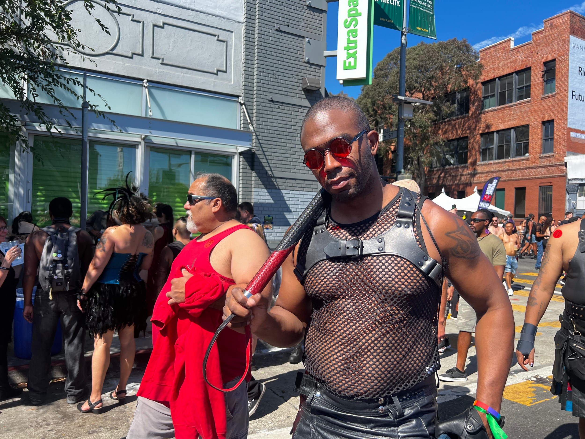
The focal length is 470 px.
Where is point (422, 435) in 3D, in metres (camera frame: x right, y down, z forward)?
(0.45, 0.75, 1.64)

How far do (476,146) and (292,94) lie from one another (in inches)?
888

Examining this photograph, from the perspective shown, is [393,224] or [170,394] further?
[170,394]

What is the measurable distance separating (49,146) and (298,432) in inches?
331

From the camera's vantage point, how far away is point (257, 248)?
281cm

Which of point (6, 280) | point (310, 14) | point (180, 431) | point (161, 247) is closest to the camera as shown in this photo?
point (180, 431)

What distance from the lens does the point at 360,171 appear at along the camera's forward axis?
176 cm

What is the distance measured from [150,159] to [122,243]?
5479 millimetres

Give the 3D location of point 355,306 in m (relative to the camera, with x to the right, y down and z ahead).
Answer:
(0.23, 0.32, 1.72)

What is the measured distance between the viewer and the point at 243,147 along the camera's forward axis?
10.2 meters

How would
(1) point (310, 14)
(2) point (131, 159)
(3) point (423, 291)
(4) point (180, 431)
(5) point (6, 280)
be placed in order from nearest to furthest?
(3) point (423, 291)
(4) point (180, 431)
(5) point (6, 280)
(2) point (131, 159)
(1) point (310, 14)

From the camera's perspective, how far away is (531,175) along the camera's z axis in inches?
1054

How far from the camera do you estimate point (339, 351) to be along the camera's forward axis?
1.76m

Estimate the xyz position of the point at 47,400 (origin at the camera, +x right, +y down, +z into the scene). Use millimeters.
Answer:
(-2452, 1809, 4750)

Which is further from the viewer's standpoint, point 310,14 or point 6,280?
point 310,14

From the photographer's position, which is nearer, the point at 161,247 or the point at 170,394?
the point at 170,394

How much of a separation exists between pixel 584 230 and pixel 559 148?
25.5 metres

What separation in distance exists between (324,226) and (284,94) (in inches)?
376

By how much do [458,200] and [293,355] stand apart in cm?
1851

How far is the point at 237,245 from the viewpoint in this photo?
9.24 feet

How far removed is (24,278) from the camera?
4.84 meters

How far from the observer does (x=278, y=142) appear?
10859mm

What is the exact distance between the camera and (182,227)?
544 cm
